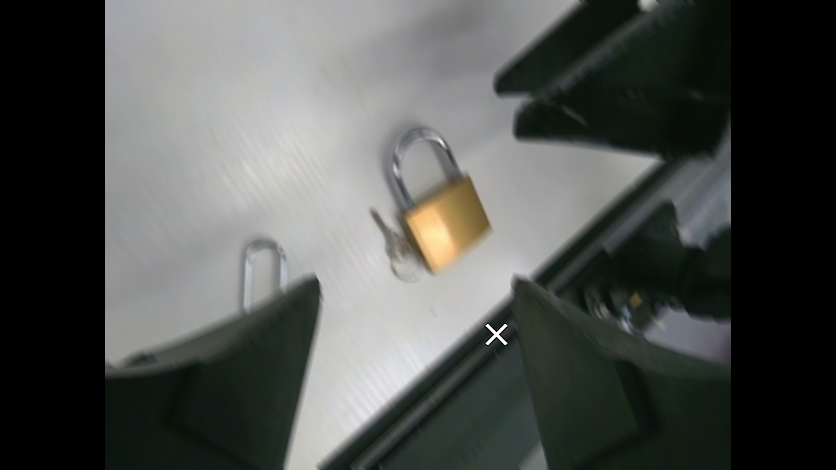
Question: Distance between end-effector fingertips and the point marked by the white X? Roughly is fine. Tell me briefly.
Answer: Looks like 229 mm.

